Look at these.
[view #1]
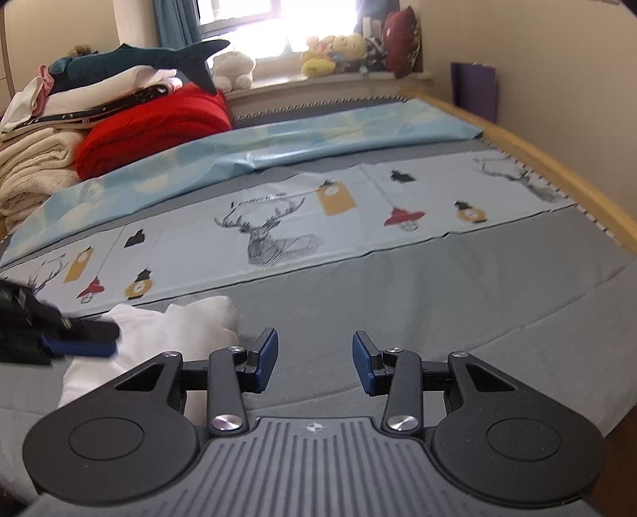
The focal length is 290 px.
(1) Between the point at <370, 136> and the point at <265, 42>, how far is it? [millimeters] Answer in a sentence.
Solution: Taking depth into account, the point at <265, 42> and the point at <370, 136> are 1665 millimeters apart.
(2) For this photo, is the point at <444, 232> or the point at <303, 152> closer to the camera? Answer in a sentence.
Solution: Of the two, the point at <444, 232> and the point at <303, 152>, the one nearest the camera is the point at <444, 232>.
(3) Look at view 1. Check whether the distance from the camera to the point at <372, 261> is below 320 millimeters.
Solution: No.
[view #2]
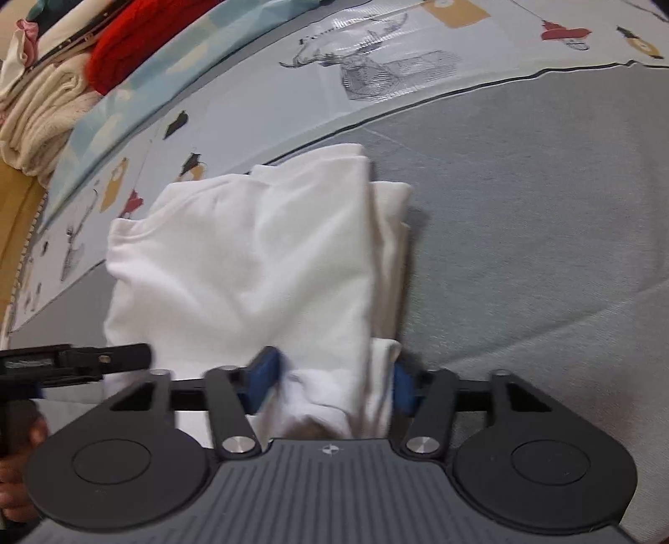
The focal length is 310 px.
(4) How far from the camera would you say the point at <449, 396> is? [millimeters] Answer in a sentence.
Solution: The picture puts the point at <449, 396> at a depth of 78 millimeters.
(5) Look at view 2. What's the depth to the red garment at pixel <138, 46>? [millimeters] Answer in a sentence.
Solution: Relative to the camera, the red garment at pixel <138, 46> sits at a depth of 529 millimeters.
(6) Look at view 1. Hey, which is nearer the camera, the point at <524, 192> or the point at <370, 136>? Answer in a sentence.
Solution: The point at <524, 192> and the point at <370, 136> differ in depth, and the closer of them is the point at <524, 192>.
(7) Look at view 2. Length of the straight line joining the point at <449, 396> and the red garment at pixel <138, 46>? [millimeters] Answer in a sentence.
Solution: The direct distance between the point at <449, 396> and the red garment at pixel <138, 46> works out to 956 millimeters.
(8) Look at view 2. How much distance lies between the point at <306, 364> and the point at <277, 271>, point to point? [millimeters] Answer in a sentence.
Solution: From the point at <306, 364> to the point at <277, 271> it is 48 millimeters.
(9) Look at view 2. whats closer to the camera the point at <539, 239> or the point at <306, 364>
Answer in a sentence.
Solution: Of the point at <539, 239> and the point at <306, 364>, the one in front from the camera's view is the point at <306, 364>.
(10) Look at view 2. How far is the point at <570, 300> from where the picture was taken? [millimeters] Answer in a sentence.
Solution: The z-distance from the camera to the point at <570, 300> is 136 millimeters.
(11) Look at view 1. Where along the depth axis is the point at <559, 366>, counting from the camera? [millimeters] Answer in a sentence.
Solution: The point at <559, 366> sits 252 millimeters from the camera.
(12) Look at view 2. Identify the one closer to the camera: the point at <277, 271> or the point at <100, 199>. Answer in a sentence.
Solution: The nearer to the camera, of the point at <277, 271> and the point at <100, 199>, is the point at <277, 271>.
